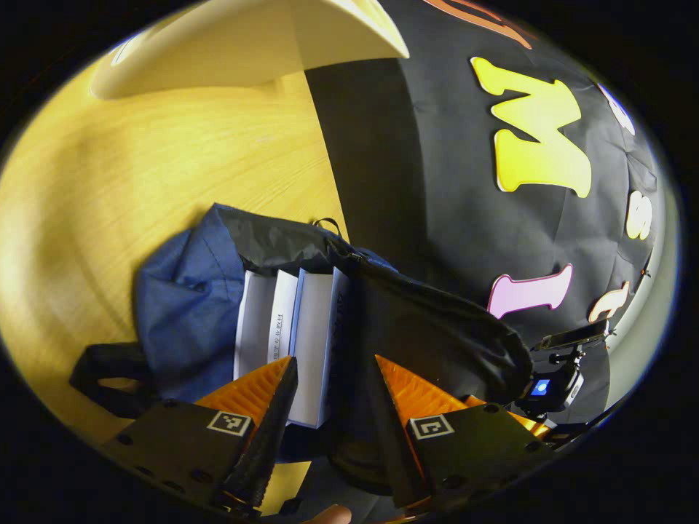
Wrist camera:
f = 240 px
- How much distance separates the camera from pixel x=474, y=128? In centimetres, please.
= 32.5
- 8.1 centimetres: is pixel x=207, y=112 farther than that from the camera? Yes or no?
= yes
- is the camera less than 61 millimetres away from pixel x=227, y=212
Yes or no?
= no
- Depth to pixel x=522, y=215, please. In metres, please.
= 0.403
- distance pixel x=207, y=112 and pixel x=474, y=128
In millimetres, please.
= 439
